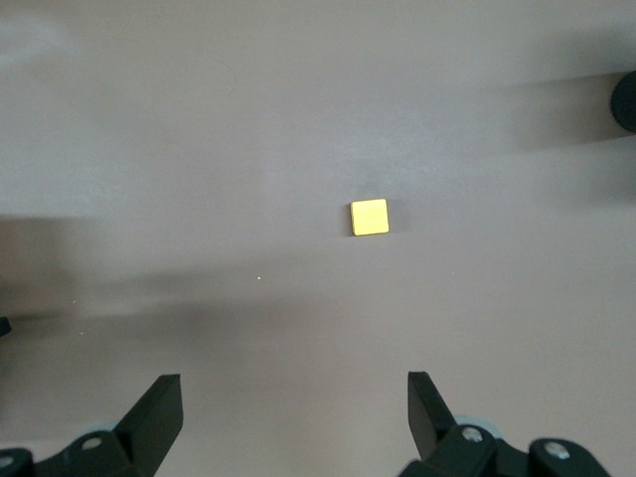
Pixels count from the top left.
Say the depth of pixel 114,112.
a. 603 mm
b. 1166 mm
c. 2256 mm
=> a. 603 mm
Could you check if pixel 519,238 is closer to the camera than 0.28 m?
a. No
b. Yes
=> a. No
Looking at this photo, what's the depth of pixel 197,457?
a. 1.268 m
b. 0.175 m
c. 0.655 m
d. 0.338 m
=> c. 0.655 m
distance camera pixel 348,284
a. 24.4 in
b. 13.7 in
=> a. 24.4 in
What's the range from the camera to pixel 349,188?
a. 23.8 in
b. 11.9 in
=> a. 23.8 in
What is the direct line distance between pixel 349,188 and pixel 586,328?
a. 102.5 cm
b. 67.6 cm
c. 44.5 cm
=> c. 44.5 cm
